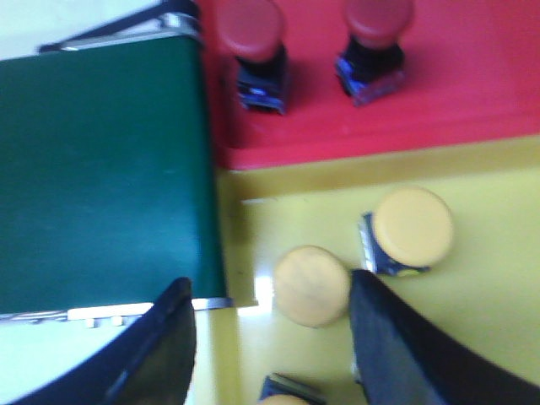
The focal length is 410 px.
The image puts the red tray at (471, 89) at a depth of 0.295 meters.
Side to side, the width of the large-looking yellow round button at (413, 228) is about 0.038 meters.
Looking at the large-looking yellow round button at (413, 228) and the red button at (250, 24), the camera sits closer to the large-looking yellow round button.
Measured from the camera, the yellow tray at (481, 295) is 0.263 meters away.
